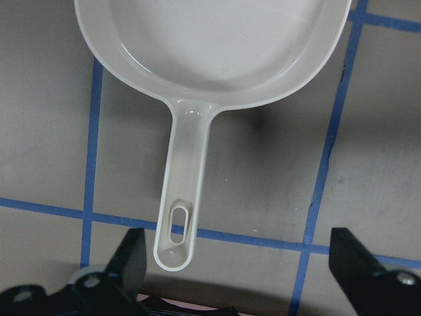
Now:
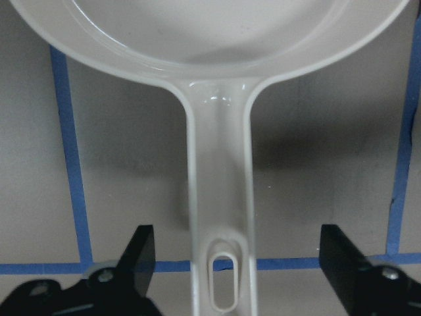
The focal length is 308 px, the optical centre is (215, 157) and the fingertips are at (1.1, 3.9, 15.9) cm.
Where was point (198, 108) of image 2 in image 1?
[181, 116]
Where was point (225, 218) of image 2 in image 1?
[187, 187]
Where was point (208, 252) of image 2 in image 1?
[171, 205]
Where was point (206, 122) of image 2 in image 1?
[184, 126]
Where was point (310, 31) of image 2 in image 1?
[266, 80]
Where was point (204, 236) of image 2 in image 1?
[171, 196]
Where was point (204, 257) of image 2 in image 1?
[169, 207]
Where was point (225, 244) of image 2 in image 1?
[183, 202]
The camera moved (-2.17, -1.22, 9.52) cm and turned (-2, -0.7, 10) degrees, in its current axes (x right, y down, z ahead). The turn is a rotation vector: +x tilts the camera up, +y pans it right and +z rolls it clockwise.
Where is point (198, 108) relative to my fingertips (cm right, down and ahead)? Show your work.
In image 1: (181, 116)
Lens distortion: small
Corrected for the turn = (181, 116) rotated by (2, 0.7, -10) degrees = (177, 111)
Parallax in x = 177 - 198 = -21 px
Pixels from centre = 177 - 215 = -38 px
Depth = (focal length * move right - pixels from centre * move ahead) / parallax = (308 * (-2.17) - (-38) * 9.52) / (-21) = (-668.36 - (-361.76)) / (-21) = -306.6 / (-21) = 14.6 cm
Right of the camera = (x - centre x) * depth / focal length = (198 - 215) * 14.6 / 308 = -0.8 cm
Down from the camera = (y - centre y) * depth / focal length = (108 - 157) * 14.6 / 308 = -2.3 cm
Offset = (right, down, depth) - fingertips = (-0.8, -2.3, 14.6) - (1.1, 3.9, 15.9) = (-1.9, -6.2, -1.3) cm
Between the fingers? no
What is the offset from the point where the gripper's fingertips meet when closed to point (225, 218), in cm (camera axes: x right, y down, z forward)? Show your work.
In image 1: (187, 187)
Lens distortion: small
Corrected for the turn = (187, 187) rotated by (2, 0.7, -10) degrees = (196, 180)
Parallax in y = 180 - 218 = -38 px
Pixels from centre = 180 - 157 = 23 px
Depth = (focal length * move down - pixels from centre * move ahead) / parallax = (308 * (-1.22) - 23 * 9.52) / (-38) = (-375.76 - 218.96) / (-38) = -594.72 / (-38) = 15.7 cm
Right of the camera = (x - centre x) * depth / focal length = (225 - 215) * 15.7 / 308 = 0.5 cm
Down from the camera = (y - centre y) * depth / focal length = (218 - 157) * 15.7 / 308 = 3.1 cm
Offset = (right, down, depth) - fingertips = (0.5, 3.1, 15.7) - (1.1, 3.9, 15.9) = (-0.6, -0.8, -0.2) cm
Between the fingers? yes
